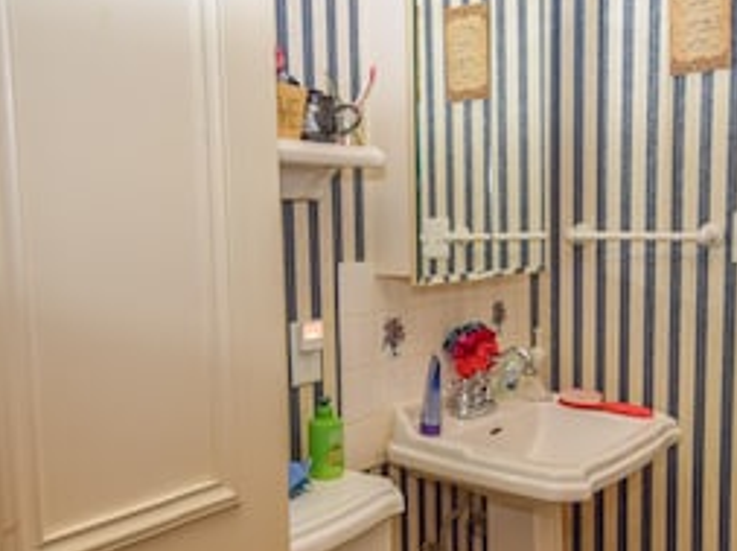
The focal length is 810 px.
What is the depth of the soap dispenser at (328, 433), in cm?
149.5
